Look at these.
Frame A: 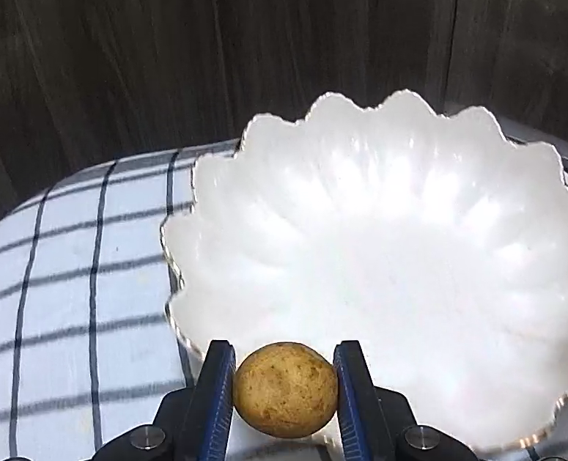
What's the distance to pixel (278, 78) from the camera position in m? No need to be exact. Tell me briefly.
Pixel (278, 78) has a depth from the camera of 0.70m.
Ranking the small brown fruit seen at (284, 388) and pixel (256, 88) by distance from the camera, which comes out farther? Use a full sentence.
Between pixel (256, 88) and the small brown fruit seen at (284, 388), the one that lies farther from the camera is pixel (256, 88).
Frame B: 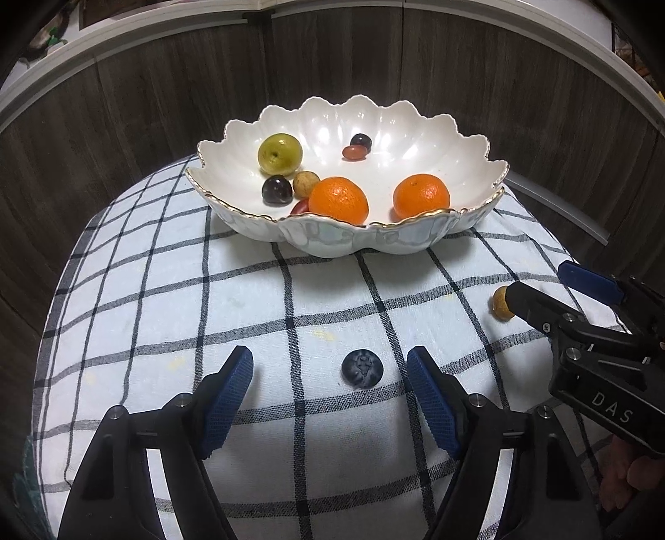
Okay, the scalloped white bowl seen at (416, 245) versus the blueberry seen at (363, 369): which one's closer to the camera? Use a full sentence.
In this photo, of the scalloped white bowl seen at (416, 245) and the blueberry seen at (363, 369), the one closer to the camera is the blueberry.
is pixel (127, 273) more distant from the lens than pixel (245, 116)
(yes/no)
No
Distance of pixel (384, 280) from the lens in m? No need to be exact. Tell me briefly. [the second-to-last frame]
The scene depth at pixel (384, 280) is 0.30m.
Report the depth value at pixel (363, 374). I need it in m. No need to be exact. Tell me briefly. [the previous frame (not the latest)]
The estimated depth of pixel (363, 374) from the camera is 0.10m.
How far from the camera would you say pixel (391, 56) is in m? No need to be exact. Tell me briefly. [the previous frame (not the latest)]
The photo places pixel (391, 56) at a depth of 0.57m.
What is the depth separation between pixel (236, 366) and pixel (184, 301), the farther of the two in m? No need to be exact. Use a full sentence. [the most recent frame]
From the camera, pixel (184, 301) is more distant than pixel (236, 366) by 0.07m.
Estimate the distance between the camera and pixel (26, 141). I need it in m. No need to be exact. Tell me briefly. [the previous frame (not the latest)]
The distance between the lens and pixel (26, 141) is 0.48m.
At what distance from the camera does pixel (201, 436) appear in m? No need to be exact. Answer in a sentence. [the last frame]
The distance between the camera and pixel (201, 436) comes out to 0.06m.
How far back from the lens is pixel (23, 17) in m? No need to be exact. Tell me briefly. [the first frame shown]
The photo places pixel (23, 17) at a depth of 0.41m.
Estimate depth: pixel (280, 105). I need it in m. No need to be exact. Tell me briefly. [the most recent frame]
The camera is separated from pixel (280, 105) by 0.59m.
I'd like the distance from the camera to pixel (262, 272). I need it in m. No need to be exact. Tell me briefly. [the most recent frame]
Pixel (262, 272) is at a depth of 0.18m.
